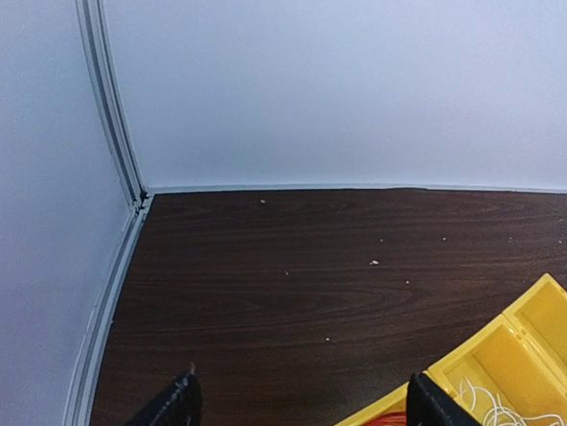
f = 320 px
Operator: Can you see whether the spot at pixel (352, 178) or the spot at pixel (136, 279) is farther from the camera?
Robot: the spot at pixel (352, 178)
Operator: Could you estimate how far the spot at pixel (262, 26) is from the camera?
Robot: The spot at pixel (262, 26) sits about 41.9 cm away.
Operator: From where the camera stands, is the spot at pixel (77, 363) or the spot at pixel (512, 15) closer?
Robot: The nearer one is the spot at pixel (77, 363).
